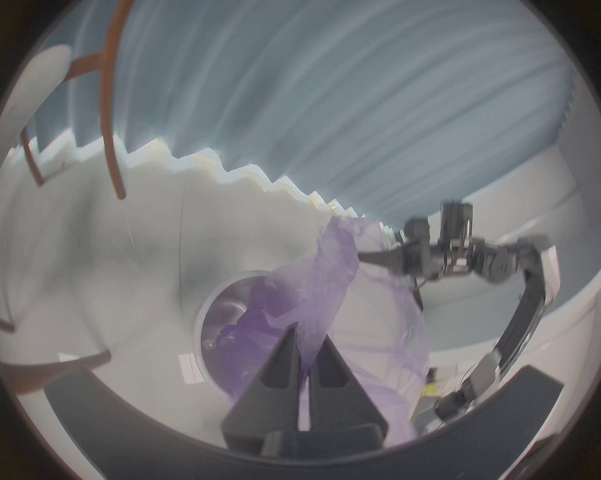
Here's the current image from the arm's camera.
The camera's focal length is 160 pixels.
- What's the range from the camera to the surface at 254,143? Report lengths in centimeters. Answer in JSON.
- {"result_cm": 53.2}
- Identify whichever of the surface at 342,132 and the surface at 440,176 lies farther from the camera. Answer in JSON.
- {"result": "surface at 440,176"}
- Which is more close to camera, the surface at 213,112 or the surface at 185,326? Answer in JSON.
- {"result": "surface at 185,326"}
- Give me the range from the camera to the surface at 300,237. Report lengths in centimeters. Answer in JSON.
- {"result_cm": 75.7}
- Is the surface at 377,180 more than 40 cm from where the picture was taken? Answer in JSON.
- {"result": true}
